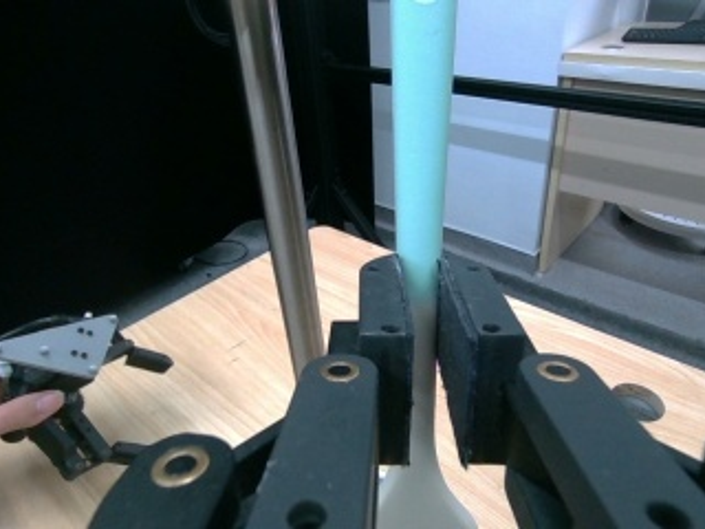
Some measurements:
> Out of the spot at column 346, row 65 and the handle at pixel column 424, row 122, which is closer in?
The closer one is the handle at pixel column 424, row 122.
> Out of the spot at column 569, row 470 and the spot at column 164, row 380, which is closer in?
The closer one is the spot at column 569, row 470.
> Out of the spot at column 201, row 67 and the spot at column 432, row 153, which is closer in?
The closer one is the spot at column 432, row 153.
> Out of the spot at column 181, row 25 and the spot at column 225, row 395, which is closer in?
The closer one is the spot at column 225, row 395.
